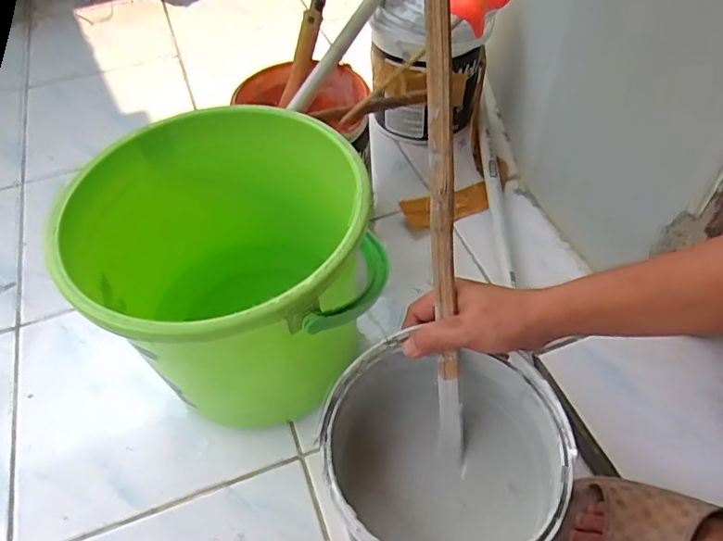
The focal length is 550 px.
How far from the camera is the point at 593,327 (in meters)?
0.411

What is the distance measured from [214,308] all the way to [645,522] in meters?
0.531

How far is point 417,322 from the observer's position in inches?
18.28

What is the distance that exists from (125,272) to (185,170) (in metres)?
0.154

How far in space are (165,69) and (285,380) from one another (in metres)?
0.813

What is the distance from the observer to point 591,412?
578 mm

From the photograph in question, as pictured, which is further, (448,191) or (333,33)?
(333,33)

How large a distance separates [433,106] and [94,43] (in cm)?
110.5

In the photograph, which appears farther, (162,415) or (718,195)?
(162,415)

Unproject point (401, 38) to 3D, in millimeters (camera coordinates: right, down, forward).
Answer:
(59, -337, 793)

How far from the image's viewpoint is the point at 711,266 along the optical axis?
36.3 cm

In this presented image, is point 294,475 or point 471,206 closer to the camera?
point 294,475

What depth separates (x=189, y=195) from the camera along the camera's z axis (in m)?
0.612

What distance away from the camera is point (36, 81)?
1.103 meters

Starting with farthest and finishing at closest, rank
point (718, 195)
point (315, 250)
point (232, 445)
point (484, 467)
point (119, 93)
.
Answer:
point (119, 93) > point (315, 250) > point (232, 445) > point (718, 195) > point (484, 467)

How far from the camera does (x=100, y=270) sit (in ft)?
2.072

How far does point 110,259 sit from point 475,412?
1.446 ft

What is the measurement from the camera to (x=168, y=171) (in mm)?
585

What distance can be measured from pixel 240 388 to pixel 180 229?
203 mm

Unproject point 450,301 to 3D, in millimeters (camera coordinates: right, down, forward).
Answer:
(71, 25, 439)

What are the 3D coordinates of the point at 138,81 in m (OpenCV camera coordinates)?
(-0.459, -0.391, 1.126)

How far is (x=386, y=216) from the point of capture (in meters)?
0.817

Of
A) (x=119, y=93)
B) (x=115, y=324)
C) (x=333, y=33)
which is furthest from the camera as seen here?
(x=333, y=33)
